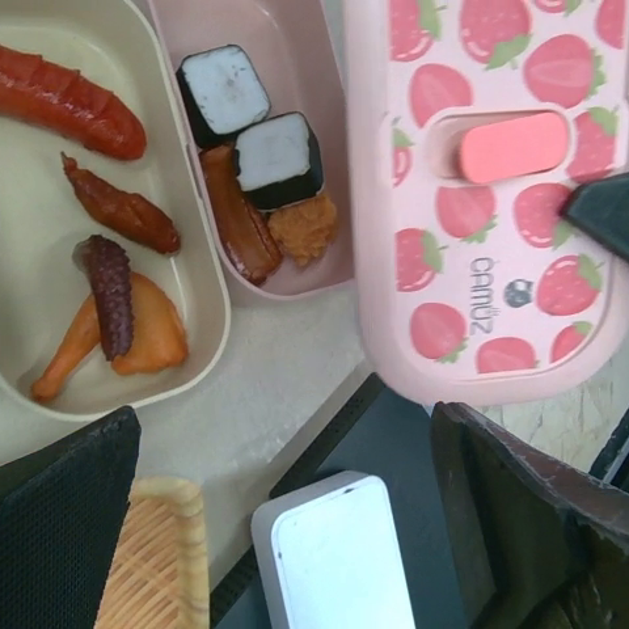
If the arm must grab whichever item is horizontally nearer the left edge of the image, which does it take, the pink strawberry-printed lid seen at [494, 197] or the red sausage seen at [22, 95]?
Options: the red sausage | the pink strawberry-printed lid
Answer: the red sausage
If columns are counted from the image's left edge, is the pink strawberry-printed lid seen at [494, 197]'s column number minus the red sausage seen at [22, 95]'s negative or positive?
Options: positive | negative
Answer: positive
